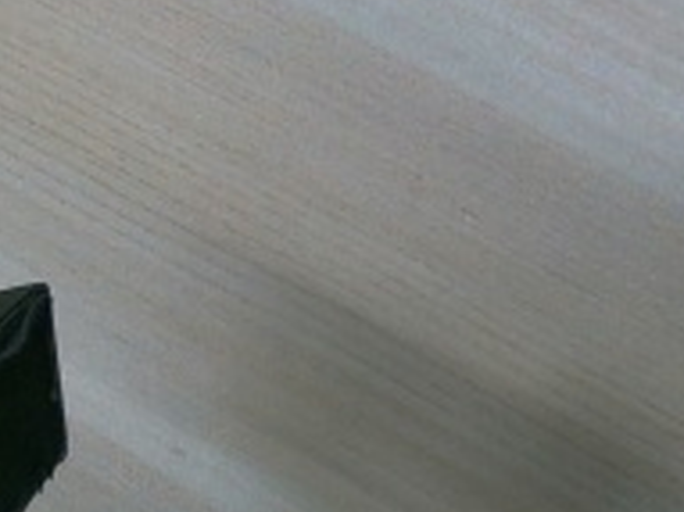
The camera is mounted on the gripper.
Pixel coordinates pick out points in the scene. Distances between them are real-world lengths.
Give an estimate of the distance between point (x=399, y=431) and point (x=664, y=80). No need to be exact. Write numbers in words.

seven centimetres

Distance from camera to point (x=420, y=284): does it exceed 31 centimetres? Return a boolean.

false

What depth would a depth sensor at the camera report for point (x=116, y=173)? No need to be exact. Write numbers in words.

fourteen centimetres

